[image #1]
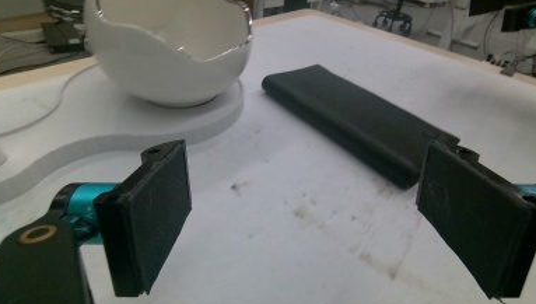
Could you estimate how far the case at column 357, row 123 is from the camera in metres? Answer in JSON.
{"estimate_m": 0.277}
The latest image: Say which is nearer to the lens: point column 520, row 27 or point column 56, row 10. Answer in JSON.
{"estimate": "point column 520, row 27"}
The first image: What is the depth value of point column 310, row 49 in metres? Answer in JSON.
{"estimate_m": 0.479}
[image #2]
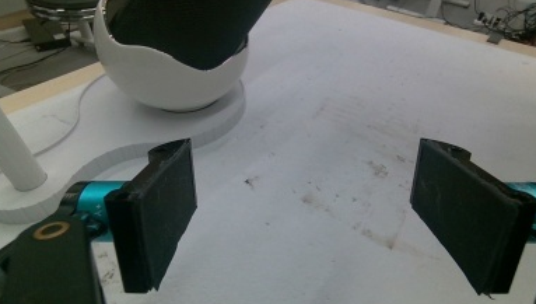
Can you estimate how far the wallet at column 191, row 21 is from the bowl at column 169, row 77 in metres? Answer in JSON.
{"estimate_m": 0.047}
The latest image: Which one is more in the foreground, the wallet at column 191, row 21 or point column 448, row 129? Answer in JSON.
{"estimate": "wallet at column 191, row 21"}
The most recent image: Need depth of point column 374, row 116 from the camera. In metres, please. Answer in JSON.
{"estimate_m": 0.334}
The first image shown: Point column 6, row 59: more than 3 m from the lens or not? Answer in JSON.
{"estimate": false}
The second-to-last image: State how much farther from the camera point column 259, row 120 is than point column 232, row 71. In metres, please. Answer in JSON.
{"estimate_m": 0.043}
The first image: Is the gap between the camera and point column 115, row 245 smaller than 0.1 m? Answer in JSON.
{"estimate": true}
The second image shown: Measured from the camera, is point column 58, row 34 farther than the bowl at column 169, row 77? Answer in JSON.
{"estimate": true}
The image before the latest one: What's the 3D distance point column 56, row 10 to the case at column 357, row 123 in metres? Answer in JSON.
{"estimate_m": 1.050}
